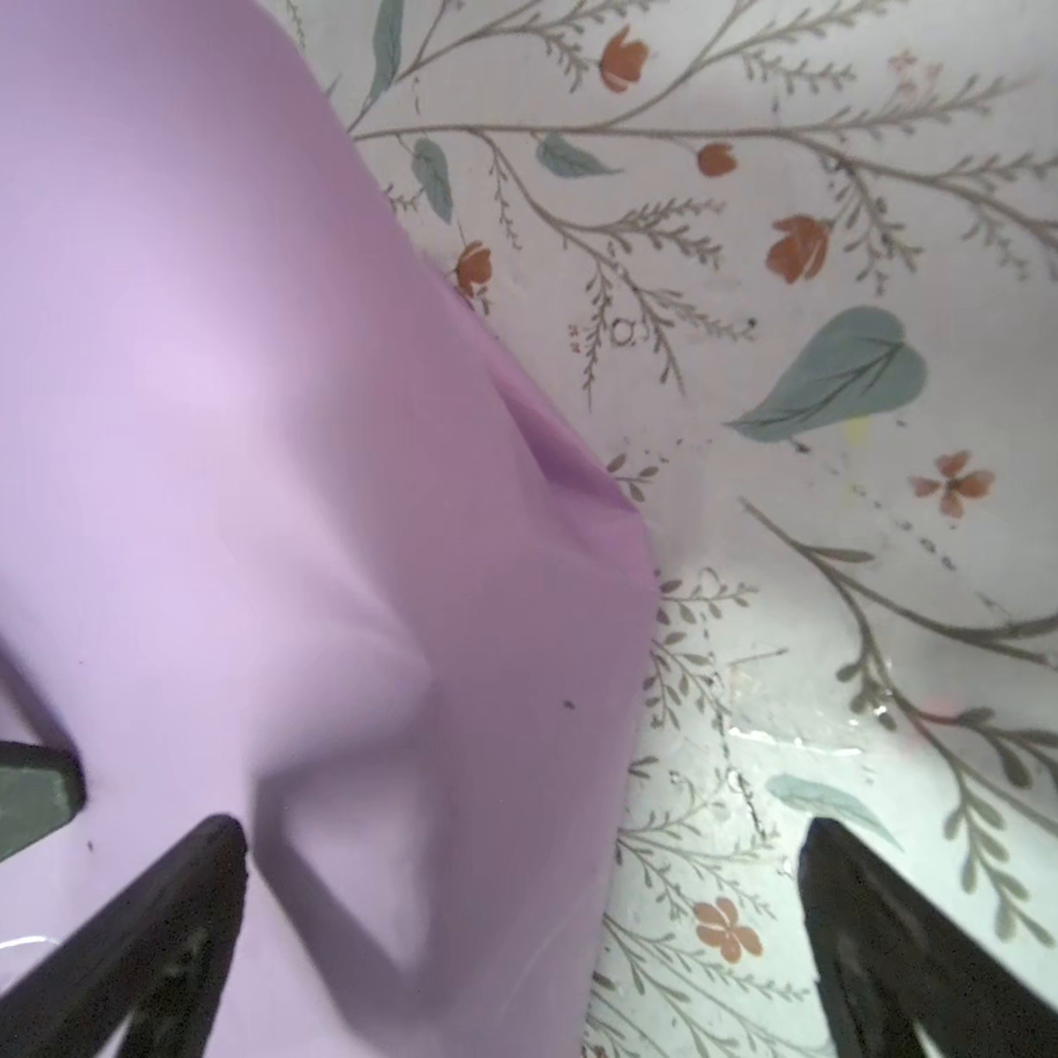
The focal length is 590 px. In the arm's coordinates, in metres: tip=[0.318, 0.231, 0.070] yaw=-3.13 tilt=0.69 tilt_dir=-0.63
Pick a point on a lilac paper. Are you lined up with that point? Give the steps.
Lilac paper: pixel (190, 376)
Spot straight below the gripper: (644, 726)
Gap right in the picture: about -0.023 m
Gap up in the picture: about 0.068 m
Picture right, in the arm's axes = (cos(yaw), sin(yaw)) = (cos(-3.13), sin(-3.13)) = (-1.000, -0.012)
Picture up, in the arm's axes = (-sin(yaw), cos(yaw)) = (0.012, -1.000)
Move = gap right * picture right + gap up * picture up = -0.023 * (-1.000, -0.012) + 0.068 * (0.012, -1.000) = (0.024, -0.068) m
Goal = tip + move = (0.318, 0.231) + (0.024, -0.068) = (0.342, 0.163) m
Length of the move = sqrt(0.024^2 + (-0.068)^2) = 0.072 m
Lined up (within 0.02 m)? 0.072 >= 0.02, so no
